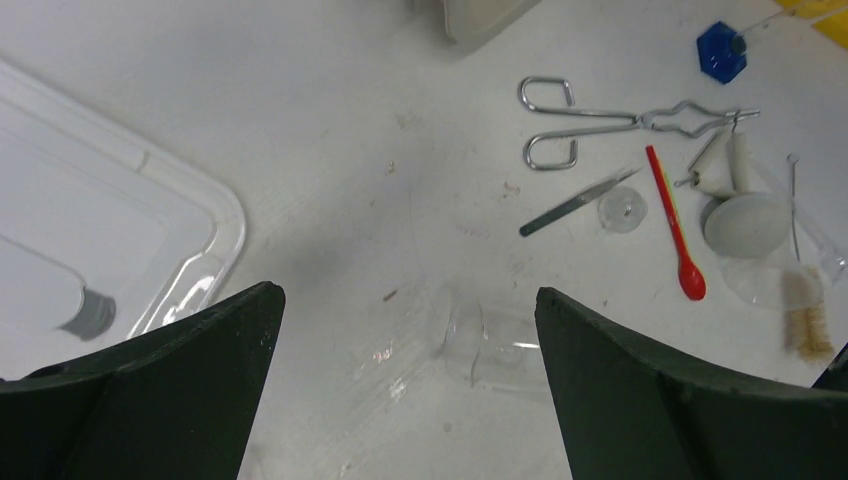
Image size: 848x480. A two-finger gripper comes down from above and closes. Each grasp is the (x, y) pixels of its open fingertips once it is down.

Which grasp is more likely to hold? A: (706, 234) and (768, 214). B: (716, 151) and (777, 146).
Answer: A

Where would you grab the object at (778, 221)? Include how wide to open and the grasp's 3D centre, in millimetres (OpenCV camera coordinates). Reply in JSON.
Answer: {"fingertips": [[736, 277], [751, 180]], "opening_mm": 90, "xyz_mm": [292, -15, 387]}

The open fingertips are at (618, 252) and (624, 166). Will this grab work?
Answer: Yes

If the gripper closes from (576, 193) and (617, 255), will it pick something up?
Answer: No

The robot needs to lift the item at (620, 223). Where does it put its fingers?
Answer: [[595, 177], [633, 241]]

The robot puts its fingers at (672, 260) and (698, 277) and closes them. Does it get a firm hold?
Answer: No

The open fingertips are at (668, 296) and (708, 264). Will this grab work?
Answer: Yes

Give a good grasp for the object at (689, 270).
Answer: [[671, 276], [698, 262]]

